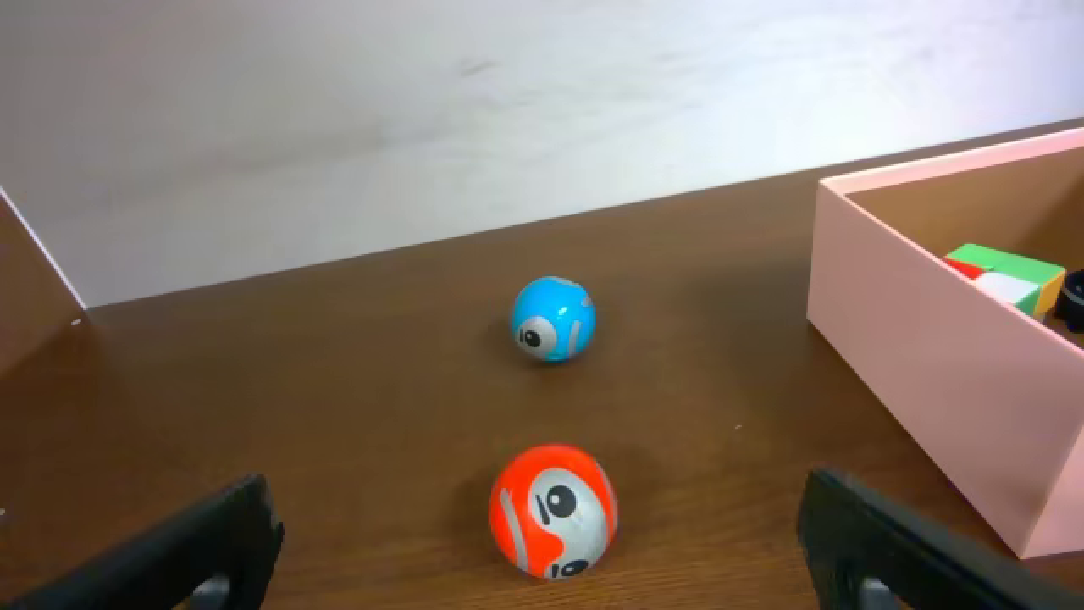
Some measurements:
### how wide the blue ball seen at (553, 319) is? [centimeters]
5.7 cm.

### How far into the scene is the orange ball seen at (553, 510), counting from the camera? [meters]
0.226 m.

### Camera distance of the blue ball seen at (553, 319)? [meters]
0.365 m.

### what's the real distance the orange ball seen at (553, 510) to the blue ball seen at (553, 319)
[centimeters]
15.9 cm.

